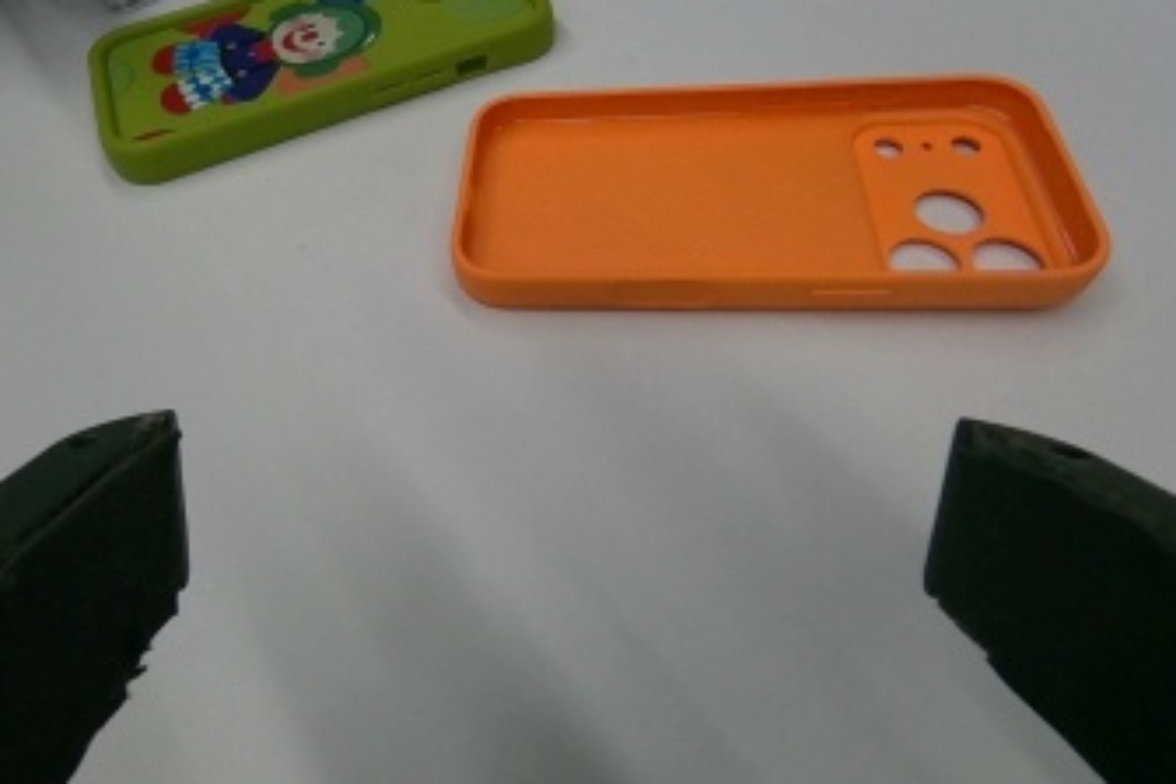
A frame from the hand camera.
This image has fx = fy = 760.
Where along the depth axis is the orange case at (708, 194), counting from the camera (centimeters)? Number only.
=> 20.8
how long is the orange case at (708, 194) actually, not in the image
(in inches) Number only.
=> 6.2
